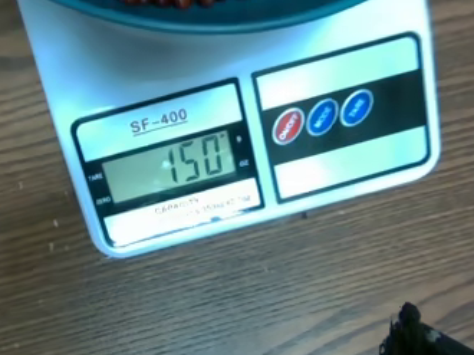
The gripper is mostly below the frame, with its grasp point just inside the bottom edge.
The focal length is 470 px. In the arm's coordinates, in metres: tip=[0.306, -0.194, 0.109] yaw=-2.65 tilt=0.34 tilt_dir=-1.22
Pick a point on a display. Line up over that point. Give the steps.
Display: pixel (175, 166)
Spot straight below the gripper: (159, 226)
Offset right in the image ≈ 0.006 m
Offset up in the image ≈ 0.026 m
Image right, in the arm's axes = (cos(yaw), sin(yaw)) = (cos(-2.65), sin(-2.65)) = (-0.882, -0.472)
Image up, in the arm's axes = (-sin(yaw), cos(yaw)) = (0.472, -0.882)
Move = offset right * image right + offset up * image up = 0.006 * (-0.882, -0.472) + 0.026 * (0.472, -0.882) = (0.007, -0.026) m
Goal = tip + move = (0.306, -0.194) + (0.007, -0.026) = (0.313, -0.220) m
Distance to move = sqrt(0.007^2 + (-0.026)^2) = 0.027 m
Lined up already (within 0.02 m)? 0.027 >= 0.02, so no
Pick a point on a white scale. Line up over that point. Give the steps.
White scale: pixel (226, 131)
Spot straight below the gripper: (159, 226)
Offset right in the image ≈ 0.026 m
Offset up in the image ≈ 0.040 m
Image right, in the arm's axes = (cos(yaw), sin(yaw)) = (cos(-2.65), sin(-2.65)) = (-0.882, -0.472)
Image up, in the arm's axes = (-sin(yaw), cos(yaw)) = (0.472, -0.882)
Move = offset right * image right + offset up * image up = 0.026 * (-0.882, -0.472) + 0.040 * (0.472, -0.882) = (-0.004, -0.048) m
Goal = tip + move = (0.306, -0.194) + (-0.004, -0.048) = (0.302, -0.242) m
Distance to move = sqrt((-0.004)^2 + (-0.048)^2) = 0.048 m
Lined up already (within 0.02 m)? 0.048 >= 0.02, so no
